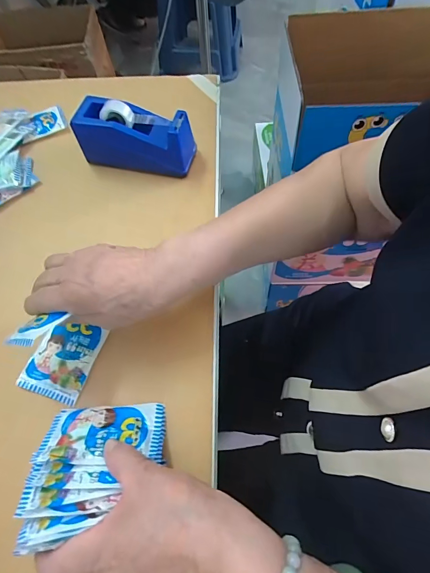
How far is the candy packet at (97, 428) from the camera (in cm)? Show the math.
Endpoints: (43, 437), (166, 432)
True span ≈ 11.0 cm
Apparent span = √((166 - 43)² + (437 - 432)²) = 123 px
Focal length ≈ 340 px
Distance from the camera = focal length × true span / apparent span = 340 × 11.0 / 123 = 30.4 cm
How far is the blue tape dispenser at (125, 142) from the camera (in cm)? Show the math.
Endpoints: (69, 124), (196, 145)
True span ≈ 17.4 cm
Apparent span = √((196 - 69)² + (145 - 124)²) = 129 px
Distance from the camera = focal length × true span / apparent span = 340 × 17.4 / 129 = 45.9 cm
